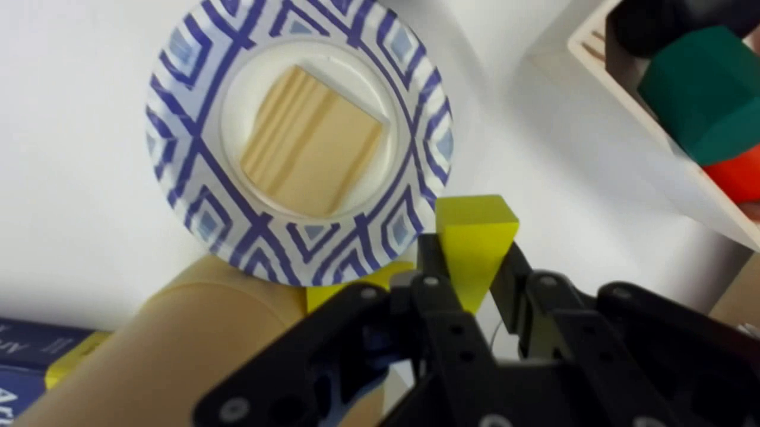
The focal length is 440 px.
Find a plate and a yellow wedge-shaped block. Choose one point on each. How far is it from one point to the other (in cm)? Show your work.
Plate: pixel (299, 251), depth ≈ 23.4 cm
Yellow wedge-shaped block: pixel (476, 220), depth ≈ 14.9 cm
Difference in the image plane ≈ 7.9 cm
Depth difference = 23.4 - 14.9 = 8.5 cm
Total distance = √(difference in the image plane² + depth difference²) = √(7.9² + 8.5²) = 11.6 cm
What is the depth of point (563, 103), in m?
0.237
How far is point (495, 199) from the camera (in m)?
0.164
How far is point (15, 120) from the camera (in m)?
0.252
